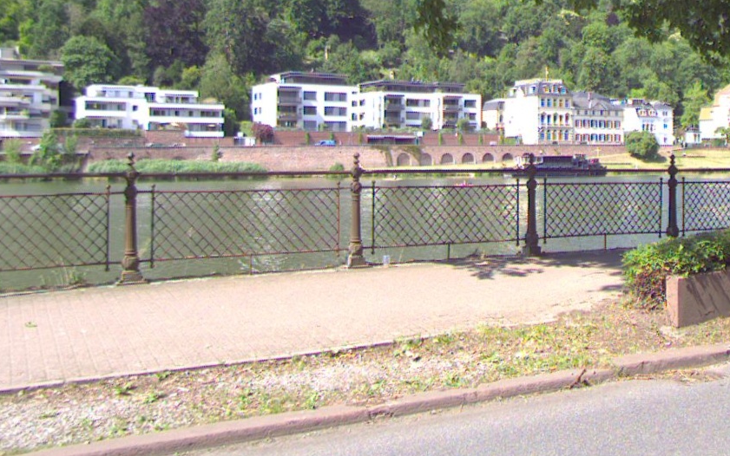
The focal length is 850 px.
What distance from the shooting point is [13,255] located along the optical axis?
8884 mm

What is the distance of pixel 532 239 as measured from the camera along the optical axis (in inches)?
439

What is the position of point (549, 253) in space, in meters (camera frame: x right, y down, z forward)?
(2.35, 0.32, 10.76)

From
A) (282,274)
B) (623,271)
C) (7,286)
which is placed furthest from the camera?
(282,274)

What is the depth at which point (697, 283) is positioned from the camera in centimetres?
696

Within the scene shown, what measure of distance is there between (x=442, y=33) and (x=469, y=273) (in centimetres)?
266

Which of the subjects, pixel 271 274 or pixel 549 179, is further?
pixel 549 179

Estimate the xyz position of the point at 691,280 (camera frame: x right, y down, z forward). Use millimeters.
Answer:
(2748, 436, 6999)

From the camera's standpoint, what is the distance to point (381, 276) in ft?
30.0

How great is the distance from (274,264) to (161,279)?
1314 millimetres

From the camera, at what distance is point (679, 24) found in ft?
53.1

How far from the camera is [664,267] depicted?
23.0ft

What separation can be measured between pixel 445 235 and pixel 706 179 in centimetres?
461

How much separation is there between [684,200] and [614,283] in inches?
185

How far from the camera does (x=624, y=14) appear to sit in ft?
56.2

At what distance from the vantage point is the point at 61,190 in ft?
29.8

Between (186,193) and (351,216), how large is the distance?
1.92 metres

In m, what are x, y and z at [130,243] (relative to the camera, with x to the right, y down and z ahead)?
(-2.40, 0.13, 9.36)

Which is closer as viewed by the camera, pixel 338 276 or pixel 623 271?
pixel 623 271

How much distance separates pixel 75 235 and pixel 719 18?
1140 centimetres

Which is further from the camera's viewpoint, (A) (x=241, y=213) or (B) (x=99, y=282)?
(A) (x=241, y=213)

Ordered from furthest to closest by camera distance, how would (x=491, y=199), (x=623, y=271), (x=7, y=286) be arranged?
(x=491, y=199) → (x=7, y=286) → (x=623, y=271)

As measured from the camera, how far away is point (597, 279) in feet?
28.4
